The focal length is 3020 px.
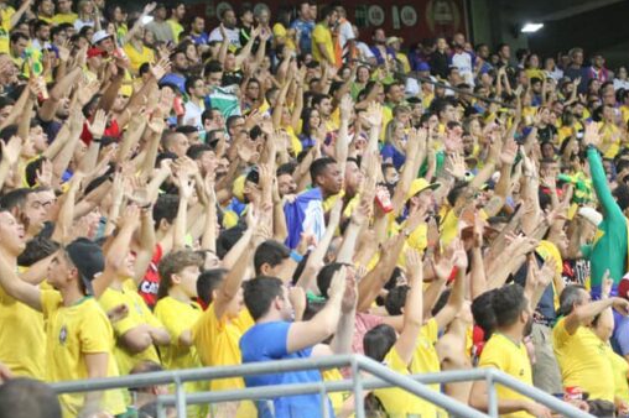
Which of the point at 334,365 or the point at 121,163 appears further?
the point at 121,163

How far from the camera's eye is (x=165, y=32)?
108 feet

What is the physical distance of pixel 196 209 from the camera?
18.8 metres

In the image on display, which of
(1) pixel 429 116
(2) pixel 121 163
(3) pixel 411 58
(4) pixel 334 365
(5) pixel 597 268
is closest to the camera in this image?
(4) pixel 334 365

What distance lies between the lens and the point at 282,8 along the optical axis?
126 feet

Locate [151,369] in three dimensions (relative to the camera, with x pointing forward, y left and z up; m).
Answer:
(13.42, 0.72, -0.71)

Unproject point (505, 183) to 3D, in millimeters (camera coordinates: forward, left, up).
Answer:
(24993, -1582, 210)

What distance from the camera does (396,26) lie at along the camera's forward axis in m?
43.5

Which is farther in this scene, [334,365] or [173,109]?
[173,109]

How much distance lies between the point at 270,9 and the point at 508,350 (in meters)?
26.5

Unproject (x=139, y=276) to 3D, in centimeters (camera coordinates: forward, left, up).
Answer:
(1573, 91, -35)

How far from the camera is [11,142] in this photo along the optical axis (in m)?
17.0

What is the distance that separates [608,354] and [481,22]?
2685 cm

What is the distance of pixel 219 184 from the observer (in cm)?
2185

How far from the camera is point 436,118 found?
98.5ft

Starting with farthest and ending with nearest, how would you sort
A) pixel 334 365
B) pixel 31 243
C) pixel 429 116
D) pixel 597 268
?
pixel 429 116 → pixel 597 268 → pixel 31 243 → pixel 334 365

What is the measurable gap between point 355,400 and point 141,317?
249 cm

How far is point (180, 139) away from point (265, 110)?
670 cm

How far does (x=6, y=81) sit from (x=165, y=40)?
303 inches

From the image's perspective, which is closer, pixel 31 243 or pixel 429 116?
pixel 31 243

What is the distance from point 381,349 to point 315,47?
68.7 feet

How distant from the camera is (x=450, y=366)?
15624 millimetres

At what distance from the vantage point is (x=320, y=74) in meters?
31.6
